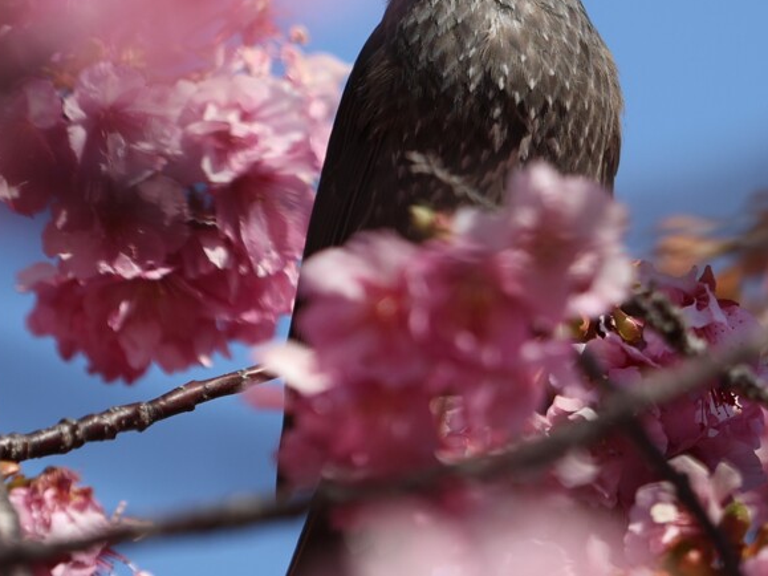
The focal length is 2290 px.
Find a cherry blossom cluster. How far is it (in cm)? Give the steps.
Pixel: (169, 197)
Edge pixels: (57, 341), (299, 33)
Size in the image = √((299 - 57)² + (341 - 33)²) = 392 px
True size ≈ 11.6 cm
Depth = focal length × true size / size in the image = 2290 × 11.6 / 392 = 67.8 cm
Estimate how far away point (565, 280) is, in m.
0.49
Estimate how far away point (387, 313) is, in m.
0.50
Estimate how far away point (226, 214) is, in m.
0.69
